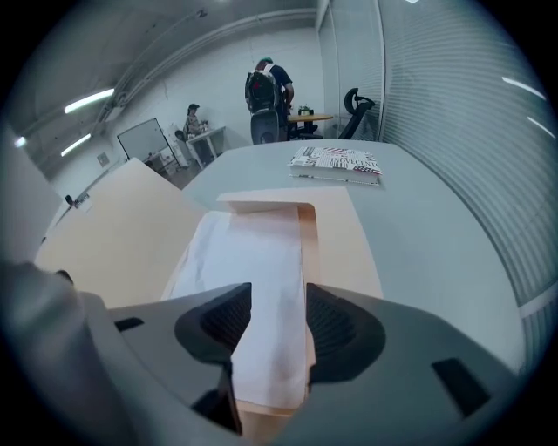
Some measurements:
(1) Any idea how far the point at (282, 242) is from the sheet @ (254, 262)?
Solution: approx. 2.3 inches
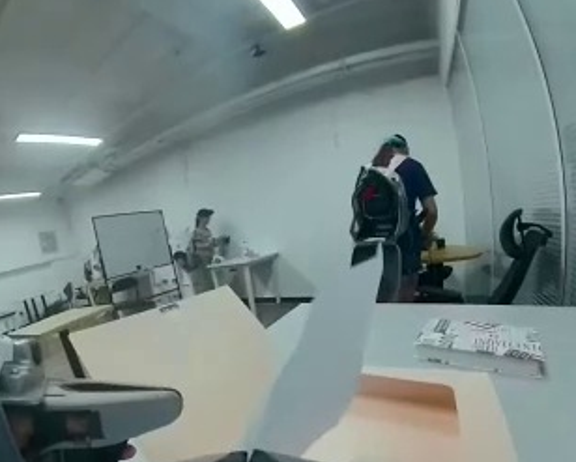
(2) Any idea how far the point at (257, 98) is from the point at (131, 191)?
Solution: approx. 126.4 inches
